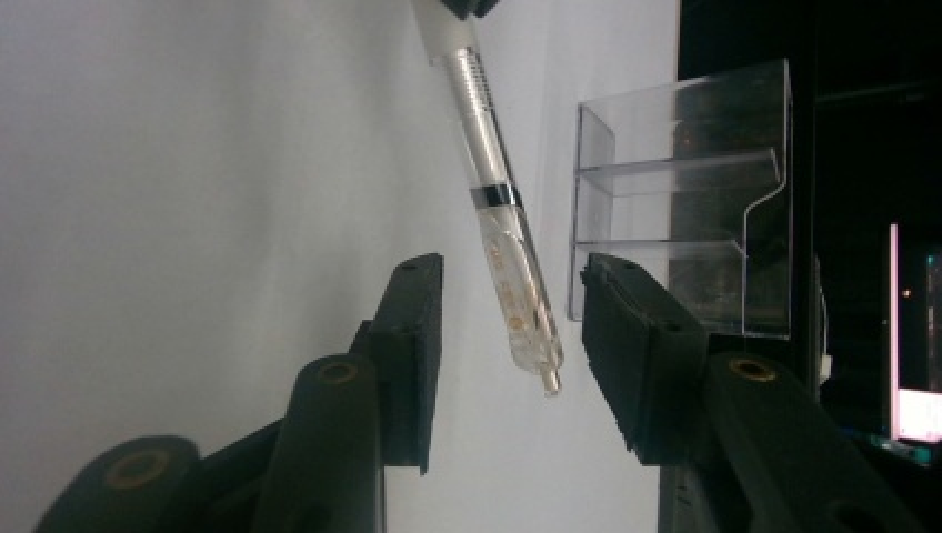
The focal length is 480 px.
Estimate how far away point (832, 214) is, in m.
1.743
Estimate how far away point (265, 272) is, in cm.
12.1
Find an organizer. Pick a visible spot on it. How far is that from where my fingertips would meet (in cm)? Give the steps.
Where the fingertips would meet: at (508, 294), depth ≈ 11.2 cm
Organizer: at (680, 209), depth ≈ 23.7 cm
Forward = object depth - fingertip depth = 23.7 - 11.2 = 12.5 cm
Right of the fingertips ≈ 9.5 cm
Down from the fingertips ≈ -3.4 cm
Straight-line distance = √(forward² + right² + down²) = √(12.5² + 9.5² + (-3.4)²) = 16.1 cm
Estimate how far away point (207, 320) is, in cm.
10.9
